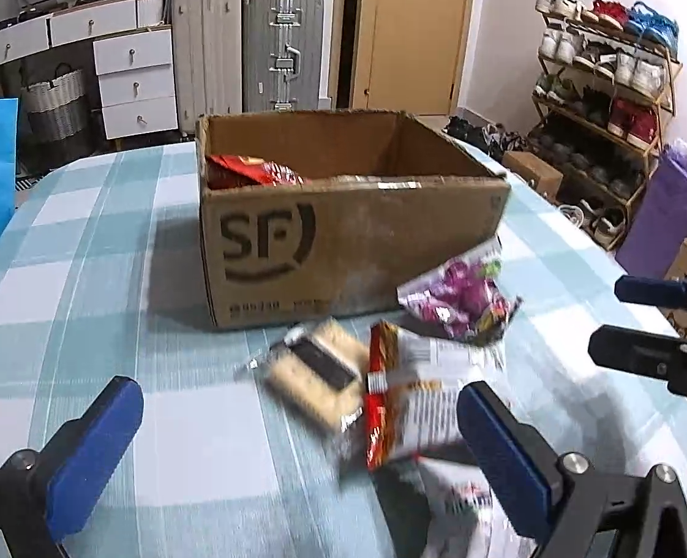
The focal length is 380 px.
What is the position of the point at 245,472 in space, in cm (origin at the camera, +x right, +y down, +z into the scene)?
(-6.1, 12.6, 21.6)

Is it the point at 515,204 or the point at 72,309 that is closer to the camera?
the point at 72,309

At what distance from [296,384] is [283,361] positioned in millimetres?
21

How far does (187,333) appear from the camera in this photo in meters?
0.30

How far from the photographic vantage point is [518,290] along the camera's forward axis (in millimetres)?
365

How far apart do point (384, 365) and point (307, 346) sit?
0.06 metres

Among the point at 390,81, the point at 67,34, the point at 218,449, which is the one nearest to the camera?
the point at 218,449

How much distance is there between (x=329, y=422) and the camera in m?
0.23

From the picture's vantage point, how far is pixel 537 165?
174.6cm

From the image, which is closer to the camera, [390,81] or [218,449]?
[218,449]

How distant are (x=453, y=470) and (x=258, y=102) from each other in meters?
2.04

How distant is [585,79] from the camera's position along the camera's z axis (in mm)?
1555

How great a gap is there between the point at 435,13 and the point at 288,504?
2.89 meters

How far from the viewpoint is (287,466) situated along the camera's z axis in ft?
0.73

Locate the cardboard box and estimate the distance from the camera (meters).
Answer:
(340, 243), 0.272 meters

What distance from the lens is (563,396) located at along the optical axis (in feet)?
0.85

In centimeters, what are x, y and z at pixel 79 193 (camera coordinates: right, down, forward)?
(-38.5, -12.7, 44.5)

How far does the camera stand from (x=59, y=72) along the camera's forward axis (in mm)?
1479
